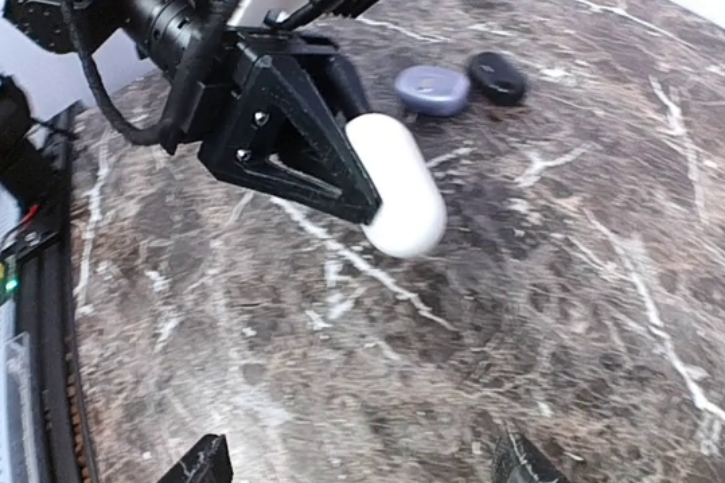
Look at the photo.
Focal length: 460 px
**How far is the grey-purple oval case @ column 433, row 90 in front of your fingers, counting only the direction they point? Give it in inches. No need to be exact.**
Approx. 12 in.

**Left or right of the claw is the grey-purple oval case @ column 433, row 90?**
For the grey-purple oval case @ column 433, row 90, it's right.

